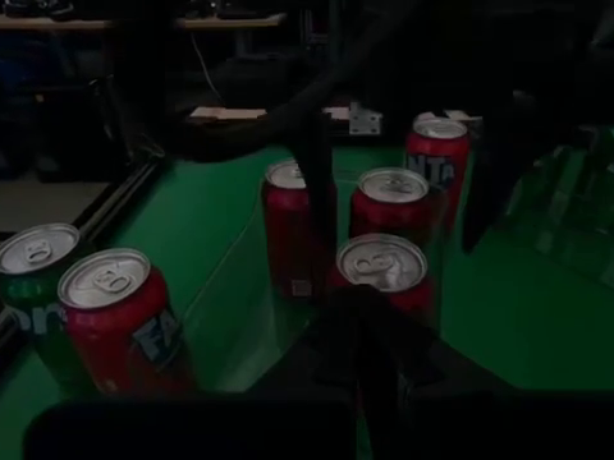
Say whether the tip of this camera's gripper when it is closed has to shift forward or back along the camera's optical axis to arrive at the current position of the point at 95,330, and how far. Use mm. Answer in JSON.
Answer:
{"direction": "forward", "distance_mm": 135}

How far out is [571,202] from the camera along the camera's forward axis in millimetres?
487

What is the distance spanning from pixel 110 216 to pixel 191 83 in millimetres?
2707

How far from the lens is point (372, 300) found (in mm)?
93

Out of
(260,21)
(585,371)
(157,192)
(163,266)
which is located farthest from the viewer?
(260,21)

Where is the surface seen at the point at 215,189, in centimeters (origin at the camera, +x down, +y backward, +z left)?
(-5.7, -59.0, 13.0)

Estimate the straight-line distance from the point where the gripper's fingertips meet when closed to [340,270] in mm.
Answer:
139

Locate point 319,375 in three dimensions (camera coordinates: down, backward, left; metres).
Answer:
(0.022, -0.061, -0.002)

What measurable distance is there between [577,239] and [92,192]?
2.474 metres

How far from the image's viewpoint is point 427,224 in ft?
1.044

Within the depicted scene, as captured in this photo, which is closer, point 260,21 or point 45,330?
point 45,330

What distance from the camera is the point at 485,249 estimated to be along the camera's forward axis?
45.9 centimetres

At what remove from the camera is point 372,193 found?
0.317 meters

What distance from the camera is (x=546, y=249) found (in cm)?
45.1

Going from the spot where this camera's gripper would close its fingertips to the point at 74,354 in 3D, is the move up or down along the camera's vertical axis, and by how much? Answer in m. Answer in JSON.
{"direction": "down", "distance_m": 0.072}

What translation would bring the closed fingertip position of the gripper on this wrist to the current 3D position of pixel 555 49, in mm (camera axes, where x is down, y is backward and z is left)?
(-88, -44, -82)

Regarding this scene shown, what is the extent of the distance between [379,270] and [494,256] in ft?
0.846

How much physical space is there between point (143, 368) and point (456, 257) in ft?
1.086

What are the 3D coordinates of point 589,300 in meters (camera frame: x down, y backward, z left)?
(0.068, -0.391, -0.271)

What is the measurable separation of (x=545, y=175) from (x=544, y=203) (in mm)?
43

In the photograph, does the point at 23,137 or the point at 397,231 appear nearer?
the point at 397,231

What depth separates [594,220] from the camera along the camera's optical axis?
1.520 feet

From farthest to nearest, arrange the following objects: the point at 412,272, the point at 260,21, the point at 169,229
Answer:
the point at 260,21 > the point at 169,229 > the point at 412,272

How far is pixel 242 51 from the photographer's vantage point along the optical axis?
2.600 metres

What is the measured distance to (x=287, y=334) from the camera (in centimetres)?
37.3

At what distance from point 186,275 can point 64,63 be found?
3.040 meters

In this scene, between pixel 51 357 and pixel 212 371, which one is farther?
pixel 212 371
